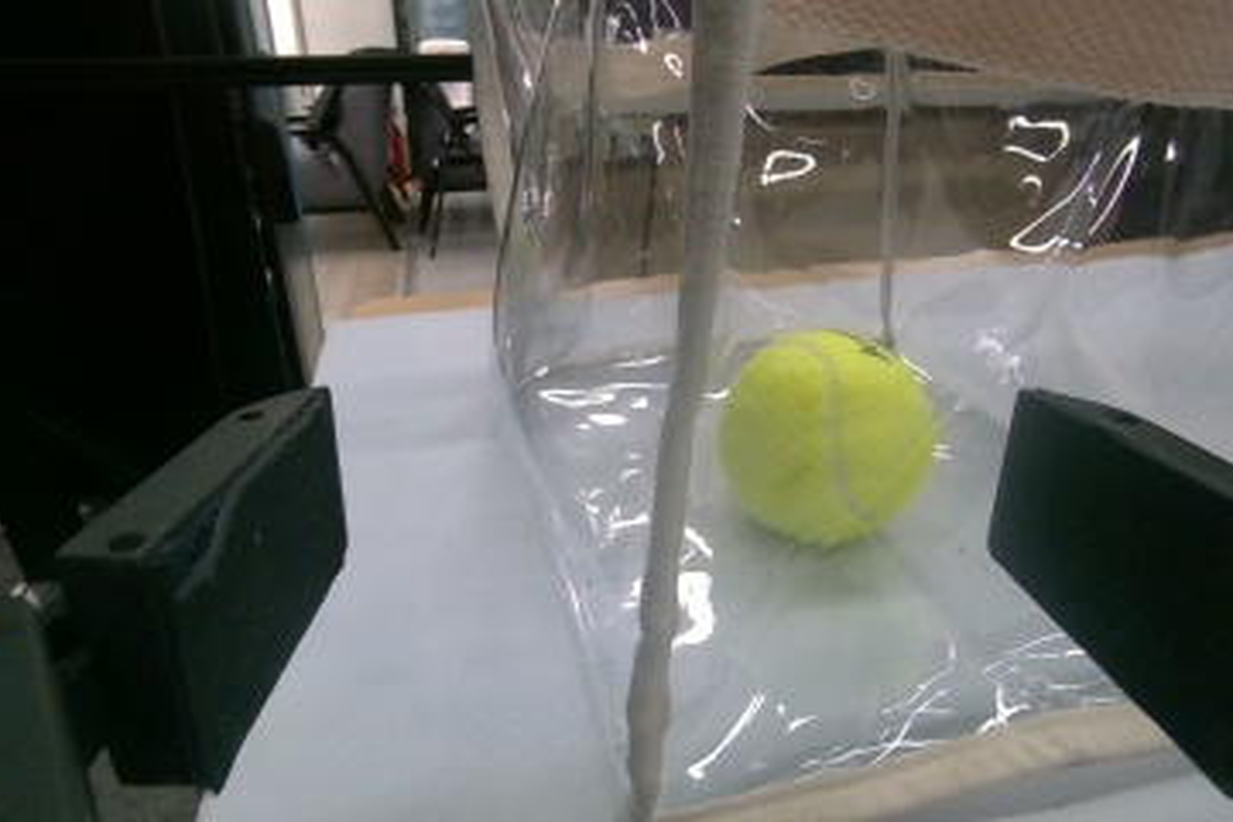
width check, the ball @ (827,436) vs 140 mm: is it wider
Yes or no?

no

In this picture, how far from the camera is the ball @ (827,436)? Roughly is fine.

About 0.22 m from the camera.

